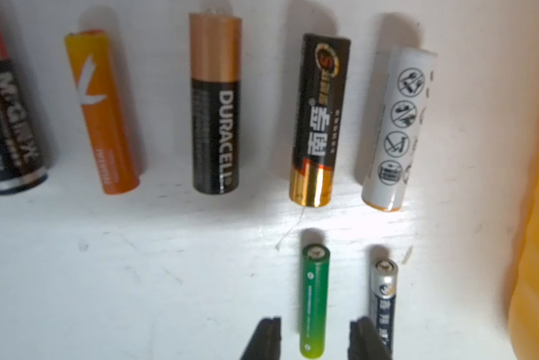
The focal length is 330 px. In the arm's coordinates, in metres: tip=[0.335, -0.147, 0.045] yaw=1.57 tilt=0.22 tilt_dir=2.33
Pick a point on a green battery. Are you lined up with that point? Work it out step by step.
Green battery: at (314, 252)
Going straight down, the gripper lands at: (307, 274)
Gap right in the image ≈ 0.003 m
Gap up in the image ≈ 0.006 m
Image right, in the arm's axes = (cos(yaw), sin(yaw)) = (cos(1.57), sin(1.57)) = (0.001, 1.000)
Image up, in the arm's axes = (-sin(yaw), cos(yaw)) = (-1.000, 0.001)
Move = gap right · image right + gap up · image up = 0.003 · (0.001, 1.000) + 0.006 · (-1.000, 0.001) = (-0.006, 0.003) m
Goal = tip + move = (0.335, -0.147) + (-0.006, 0.003) = (0.329, -0.144) m
Length of the move = √((-0.006)² + 0.003²) = 0.007 m
Lined up (within 0.02 m)? 0.007 < 0.02, so yes
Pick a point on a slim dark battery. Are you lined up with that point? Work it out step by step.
Slim dark battery: at (215, 29)
Going straight down, the gripper lands at: (307, 274)
Gap right in the image ≈ -0.023 m
Gap up in the image ≈ 0.077 m
Image right, in the arm's axes = (cos(yaw), sin(yaw)) = (cos(1.57), sin(1.57)) = (0.001, 1.000)
Image up, in the arm's axes = (-sin(yaw), cos(yaw)) = (-1.000, 0.001)
Move = gap right · image right + gap up · image up = -0.023 · (0.001, 1.000) + 0.077 · (-1.000, 0.001) = (-0.077, -0.023) m
Goal = tip + move = (0.335, -0.147) + (-0.077, -0.023) = (0.258, -0.170) m
Length of the move = √((-0.077)² + (-0.023)²) = 0.080 m
Lined up (within 0.02 m)? 0.080 ≥ 0.02, so no
